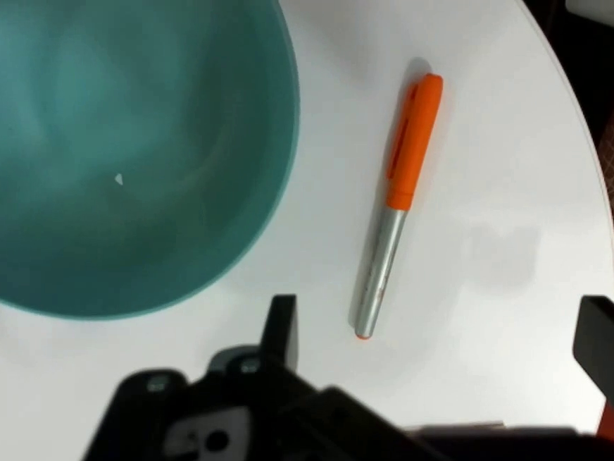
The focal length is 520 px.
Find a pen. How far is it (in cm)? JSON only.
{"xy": [422, 97], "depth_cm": 24.0}
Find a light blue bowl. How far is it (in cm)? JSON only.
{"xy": [91, 117], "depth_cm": 24.2}
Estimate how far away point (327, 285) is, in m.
0.283
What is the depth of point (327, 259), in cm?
27.8
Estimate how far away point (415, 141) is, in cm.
24.7
